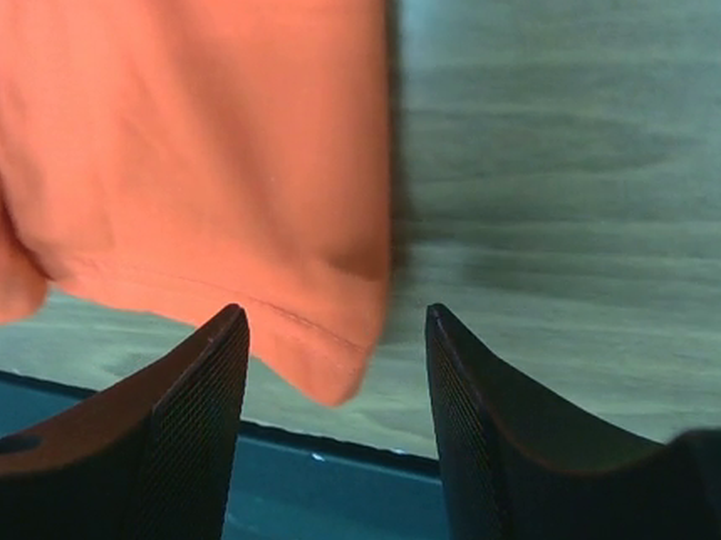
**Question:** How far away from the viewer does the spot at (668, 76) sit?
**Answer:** 4.4 in.

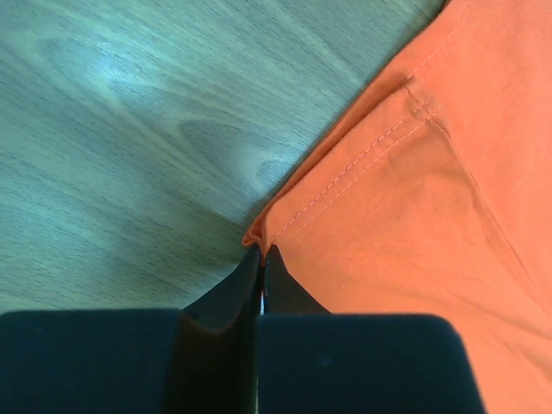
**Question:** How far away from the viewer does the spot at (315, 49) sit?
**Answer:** 5.5 in.

